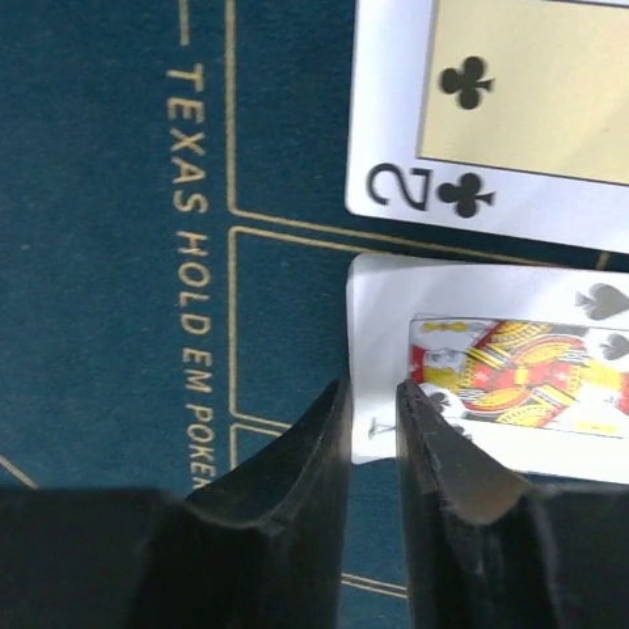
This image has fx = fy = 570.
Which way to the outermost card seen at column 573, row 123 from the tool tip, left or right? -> right
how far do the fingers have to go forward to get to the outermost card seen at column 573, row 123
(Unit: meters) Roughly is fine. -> 0.02
